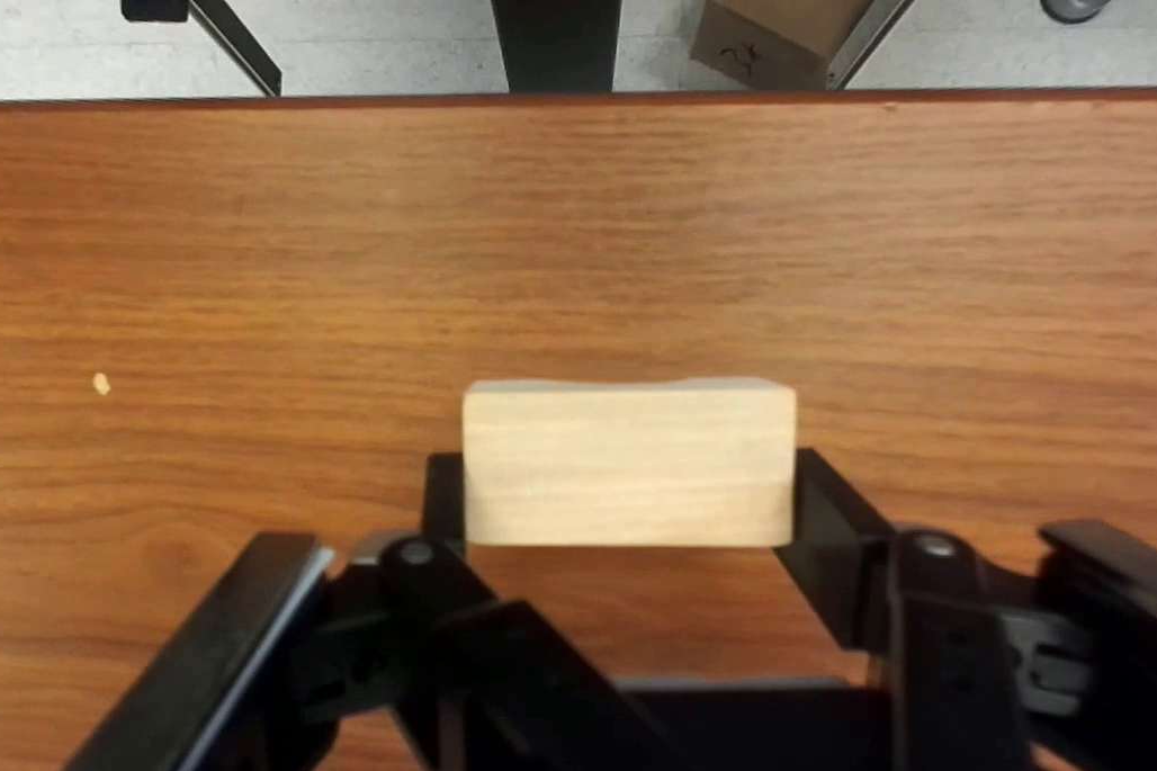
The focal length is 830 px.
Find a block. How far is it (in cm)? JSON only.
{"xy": [607, 465], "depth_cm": 15.7}
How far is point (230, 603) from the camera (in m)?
0.108
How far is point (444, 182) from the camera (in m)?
0.213
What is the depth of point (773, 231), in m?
0.203
